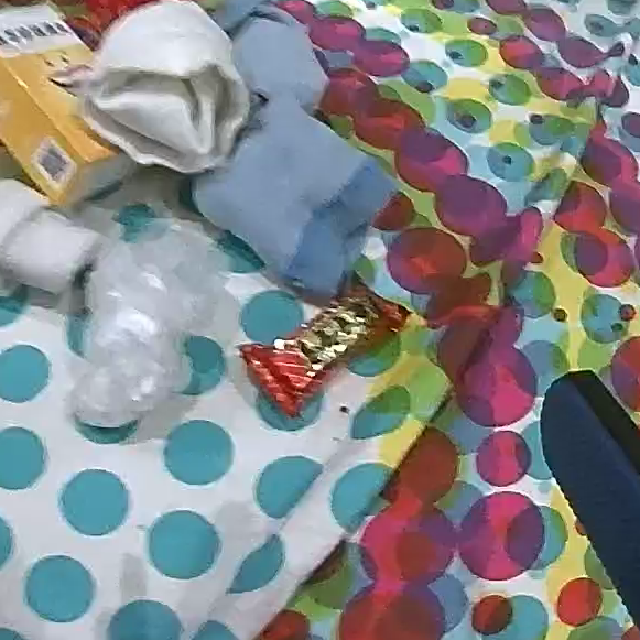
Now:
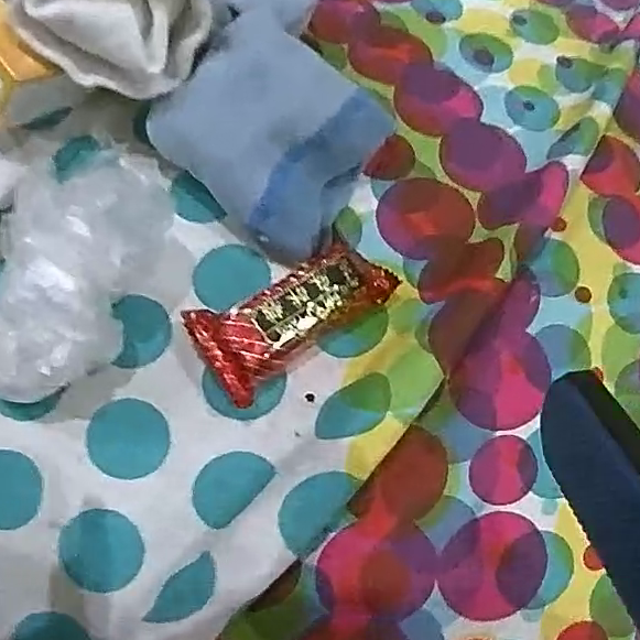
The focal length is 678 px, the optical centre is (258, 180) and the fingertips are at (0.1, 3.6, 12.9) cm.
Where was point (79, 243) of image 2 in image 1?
[157, 295]
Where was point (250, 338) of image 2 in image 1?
[296, 364]
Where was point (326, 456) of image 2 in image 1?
[362, 452]
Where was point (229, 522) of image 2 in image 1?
[286, 512]
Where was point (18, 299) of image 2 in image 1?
[108, 342]
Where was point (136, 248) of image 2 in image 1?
[200, 297]
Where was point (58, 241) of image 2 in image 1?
[141, 294]
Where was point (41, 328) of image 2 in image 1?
[132, 364]
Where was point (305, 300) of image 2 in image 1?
[336, 331]
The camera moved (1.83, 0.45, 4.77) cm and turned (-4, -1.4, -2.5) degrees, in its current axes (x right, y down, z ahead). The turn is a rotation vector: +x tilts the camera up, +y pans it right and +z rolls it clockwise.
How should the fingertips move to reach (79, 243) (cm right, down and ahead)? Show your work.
Same point in image 1: (157, 295)
Lens distortion: small
With the camera's turn undone = (157, 295) rotated by (4, 1.4, 2.5) degrees = (171, 242)
Shift in x = 171 - 79 = 92 px
Pixels from centre = 171 - 258 = -87 px
Depth = (focal length × move right - pixels from centre × move ahead) / shift = (678 × 1.83 - (-87) × 4.77) / 92 = (1240.74 - (-414.99)) / 92 = 1655.73 / 92 = 18.0 cm
Right of the camera ≈ -4.9 cm
Down from the camera ≈ 1.7 cm
Offset = (right, down, depth) - fingertips = (-4.9, 1.7, 18.0) - (0.1, 3.6, 12.9) = (-5.0, -1.9, 5.1) cm
Is that point where the fingertips would close? no
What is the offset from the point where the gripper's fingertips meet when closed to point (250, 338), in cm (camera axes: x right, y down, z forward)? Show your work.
Same point in image 1: (296, 364)
Lens distortion: small
With the camera's turn undone = (296, 364) rotated by (4, 1.4, 2.5) degrees = (305, 316)
Shift in x = 305 - 250 = 55 px
Pixels from centre = 305 - 258 = 47 px
Depth = (focal length × move right - pixels from centre × move ahead) / shift = (678 × 1.83 - 47 × 4.77) / 55 = (1240.74 - 224.19) / 55 = 1016.55 / 55 = 18.5 cm
Right of the camera = (x - centre x) × depth / focal length = (250 - 258) × 18.5 / 678 = -0.2 cm
Down from the camera = (y - centre y) × depth / focal length = (338 - 180) × 18.5 / 678 = 4.3 cm
Offset = (right, down, depth) - fingertips = (-0.2, 4.3, 18.5) - (0.1, 3.6, 12.9) = (-0.3, 0.7, 5.6) cm
Is that point where the fingertips would close? no
